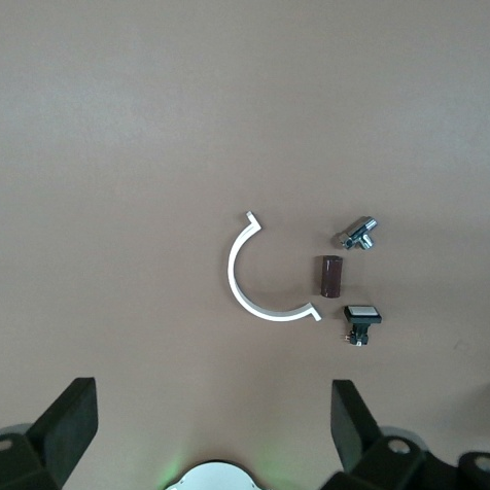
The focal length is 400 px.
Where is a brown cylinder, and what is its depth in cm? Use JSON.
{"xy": [333, 263], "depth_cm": 59.7}
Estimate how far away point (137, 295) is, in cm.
63.1
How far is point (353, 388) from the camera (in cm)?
15.6
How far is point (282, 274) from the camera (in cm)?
62.6
